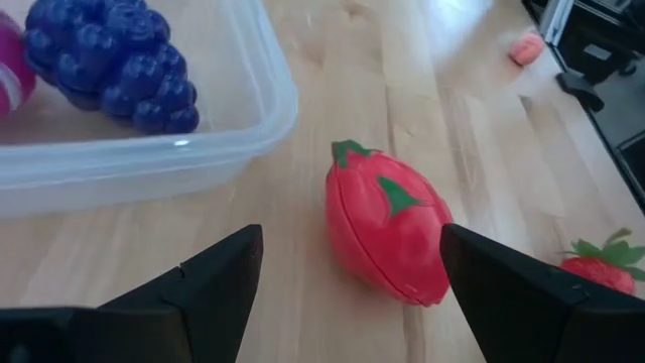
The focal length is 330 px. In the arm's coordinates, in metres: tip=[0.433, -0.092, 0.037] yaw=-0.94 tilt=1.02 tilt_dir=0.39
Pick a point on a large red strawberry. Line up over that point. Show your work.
Large red strawberry: at (388, 237)
Where the gripper would land: (313, 282)
Offset right in the image ~ 0.015 m
Offset up in the image ~ 0.005 m
Image right, in the arm's axes = (cos(yaw), sin(yaw)) = (cos(-0.94), sin(-0.94)) = (0.590, -0.808)
Image up, in the arm's axes = (-sin(yaw), cos(yaw)) = (0.808, 0.590)
Move = offset right * image right + offset up * image up = 0.015 * (0.590, -0.808) + 0.005 * (0.808, 0.590) = (0.013, -0.009) m
Goal = tip + move = (0.433, -0.092) + (0.013, -0.009) = (0.446, -0.101) m
Distance to move = sqrt(0.013**2 + (-0.009)**2) = 0.016 m
Already lined up (within 0.02 m)? 0.016 < 0.02, so yes
